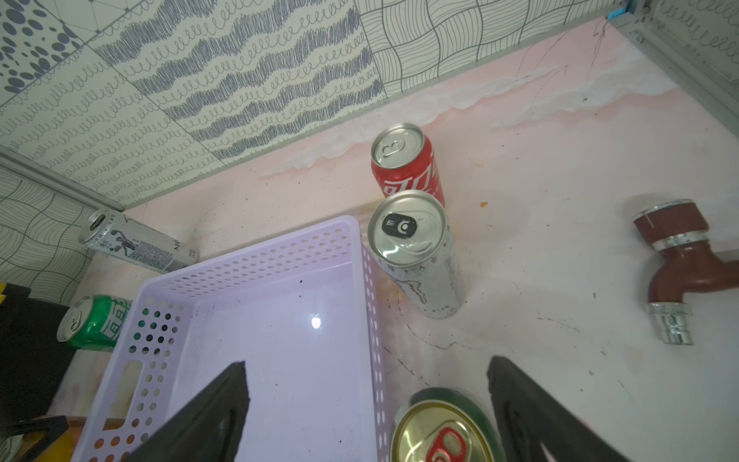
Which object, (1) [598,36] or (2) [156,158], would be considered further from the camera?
(2) [156,158]

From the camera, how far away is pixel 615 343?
0.216 metres

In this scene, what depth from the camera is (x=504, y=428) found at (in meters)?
0.085

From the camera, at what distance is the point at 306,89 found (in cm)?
48.6

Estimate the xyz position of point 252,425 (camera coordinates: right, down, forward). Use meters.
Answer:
(-0.130, 0.213, 0.297)

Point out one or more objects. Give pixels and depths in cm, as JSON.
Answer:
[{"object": "dark green gold-topped can", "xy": [444, 431], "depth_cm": 14.0}]

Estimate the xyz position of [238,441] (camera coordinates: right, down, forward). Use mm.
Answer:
(-44, 69, 89)

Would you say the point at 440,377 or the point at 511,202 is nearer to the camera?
the point at 440,377

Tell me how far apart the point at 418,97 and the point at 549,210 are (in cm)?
27.4

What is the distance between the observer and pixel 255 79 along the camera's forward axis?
465 mm

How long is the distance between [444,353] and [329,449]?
0.145 m

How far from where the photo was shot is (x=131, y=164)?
0.613 metres

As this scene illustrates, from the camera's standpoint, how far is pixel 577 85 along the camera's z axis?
341mm

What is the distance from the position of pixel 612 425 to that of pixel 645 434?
0.018 m

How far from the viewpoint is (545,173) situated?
304 mm

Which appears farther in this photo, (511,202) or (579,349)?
(511,202)

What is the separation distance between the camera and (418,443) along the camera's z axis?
0.143 m

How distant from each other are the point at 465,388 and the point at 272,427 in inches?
8.40
